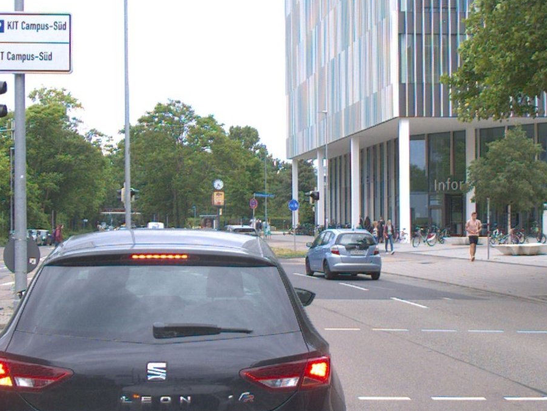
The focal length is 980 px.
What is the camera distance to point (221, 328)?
13.3 feet

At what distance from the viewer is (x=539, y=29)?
70.6 ft

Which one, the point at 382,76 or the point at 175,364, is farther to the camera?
the point at 382,76

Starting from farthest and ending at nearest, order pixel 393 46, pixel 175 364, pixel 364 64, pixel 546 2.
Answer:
pixel 364 64 > pixel 393 46 > pixel 546 2 > pixel 175 364

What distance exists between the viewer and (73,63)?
1585 centimetres

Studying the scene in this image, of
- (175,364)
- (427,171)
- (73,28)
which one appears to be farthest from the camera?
(427,171)

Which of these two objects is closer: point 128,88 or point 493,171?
point 128,88

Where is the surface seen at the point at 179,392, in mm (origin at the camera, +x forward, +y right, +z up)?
(3944, -379, -716)

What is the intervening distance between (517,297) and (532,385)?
12.8 m

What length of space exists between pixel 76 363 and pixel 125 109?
38.6 m

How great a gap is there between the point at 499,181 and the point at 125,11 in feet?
68.4

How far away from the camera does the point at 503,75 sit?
22044mm

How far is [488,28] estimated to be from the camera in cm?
2228

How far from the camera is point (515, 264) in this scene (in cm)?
3478

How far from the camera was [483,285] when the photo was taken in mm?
26542

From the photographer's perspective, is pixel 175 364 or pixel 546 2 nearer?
pixel 175 364

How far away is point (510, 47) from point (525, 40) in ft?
1.45

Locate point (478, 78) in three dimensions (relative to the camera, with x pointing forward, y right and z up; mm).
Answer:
(25389, 5178, 3072)

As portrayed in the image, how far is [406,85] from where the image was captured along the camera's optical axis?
67.0m

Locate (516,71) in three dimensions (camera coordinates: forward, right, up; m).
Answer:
(21.76, 5.26, 2.77)

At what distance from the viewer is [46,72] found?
1577 cm

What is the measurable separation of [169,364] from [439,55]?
65.2 m

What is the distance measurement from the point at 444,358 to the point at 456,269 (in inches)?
906
